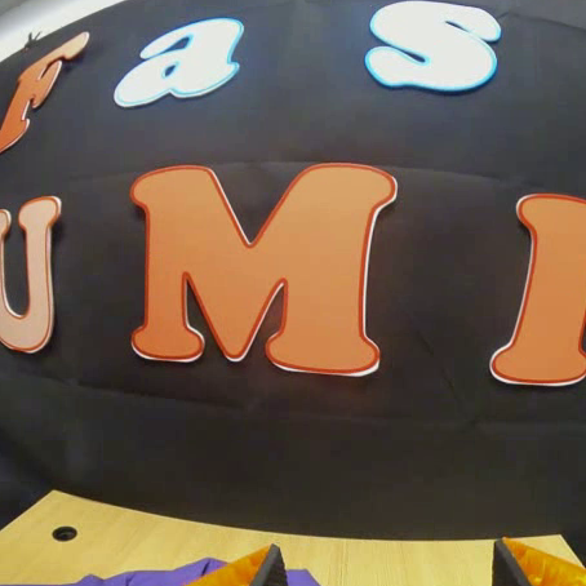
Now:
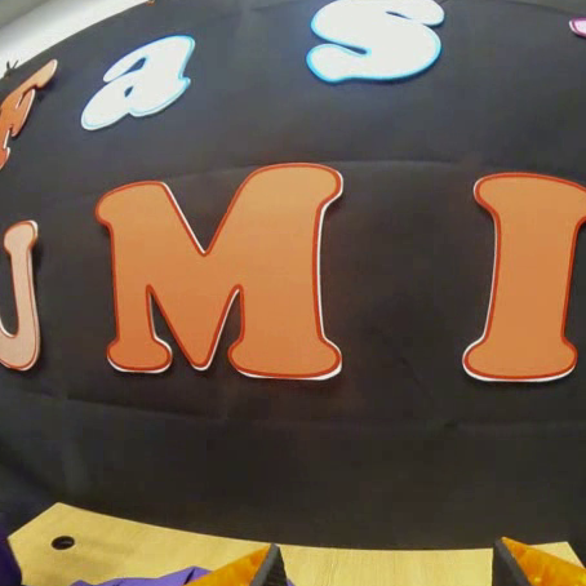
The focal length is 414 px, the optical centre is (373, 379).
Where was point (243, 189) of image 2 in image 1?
[295, 184]
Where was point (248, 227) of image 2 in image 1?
[297, 223]
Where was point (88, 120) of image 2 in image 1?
[122, 97]
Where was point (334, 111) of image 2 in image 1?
[390, 116]
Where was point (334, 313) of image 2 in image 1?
[376, 312]
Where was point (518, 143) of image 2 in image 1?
[558, 165]
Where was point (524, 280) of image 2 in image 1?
[552, 293]
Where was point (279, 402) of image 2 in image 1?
[311, 395]
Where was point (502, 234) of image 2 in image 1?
[538, 249]
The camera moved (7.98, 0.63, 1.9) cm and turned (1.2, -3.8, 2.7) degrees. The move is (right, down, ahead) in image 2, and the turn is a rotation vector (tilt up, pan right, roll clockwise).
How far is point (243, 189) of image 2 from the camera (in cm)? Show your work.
In image 1: (295, 184)
Lens distortion: too large to triangulate
Depth ~ 43.4 cm
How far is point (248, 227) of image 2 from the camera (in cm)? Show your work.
In image 1: (297, 223)
Lens distortion: too large to triangulate
Depth ~ 45.0 cm
